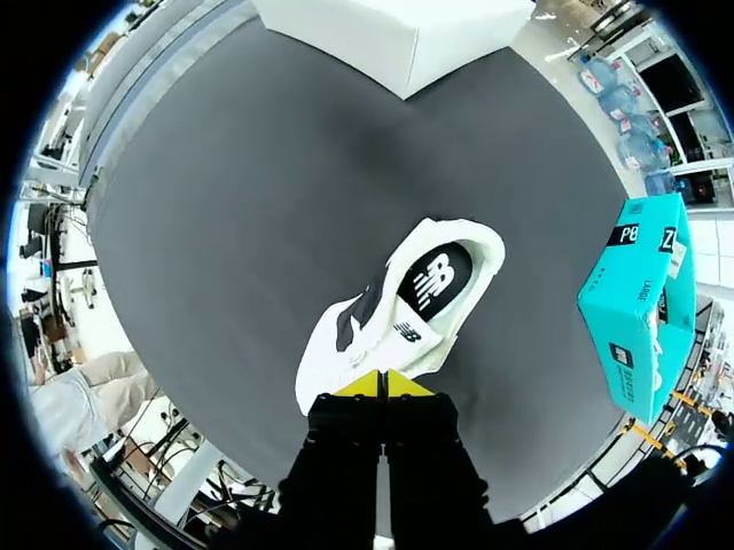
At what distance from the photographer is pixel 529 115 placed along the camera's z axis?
0.266 metres

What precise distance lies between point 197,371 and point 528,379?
538 millimetres

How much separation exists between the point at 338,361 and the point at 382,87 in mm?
355

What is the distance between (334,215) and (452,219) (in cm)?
14.3

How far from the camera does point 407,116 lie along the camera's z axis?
264 mm

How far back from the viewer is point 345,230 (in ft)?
0.912

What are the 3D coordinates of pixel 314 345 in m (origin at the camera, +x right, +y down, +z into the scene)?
(-0.077, 0.071, 0.254)

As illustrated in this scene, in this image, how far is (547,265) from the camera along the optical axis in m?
0.293

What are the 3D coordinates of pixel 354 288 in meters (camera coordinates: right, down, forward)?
(-0.035, 0.007, 0.286)

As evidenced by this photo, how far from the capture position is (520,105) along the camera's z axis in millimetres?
264

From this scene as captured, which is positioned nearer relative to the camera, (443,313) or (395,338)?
(395,338)

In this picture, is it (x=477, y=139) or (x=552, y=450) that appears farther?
(x=552, y=450)

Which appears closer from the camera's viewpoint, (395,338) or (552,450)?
(395,338)

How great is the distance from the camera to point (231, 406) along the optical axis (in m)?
0.298

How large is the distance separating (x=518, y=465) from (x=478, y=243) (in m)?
0.498

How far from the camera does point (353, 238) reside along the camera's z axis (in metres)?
0.279

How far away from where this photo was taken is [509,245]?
28.7 cm

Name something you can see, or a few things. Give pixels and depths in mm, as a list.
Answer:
- dark insole (434, 282): 248 mm
- shoe (354, 332): 223 mm
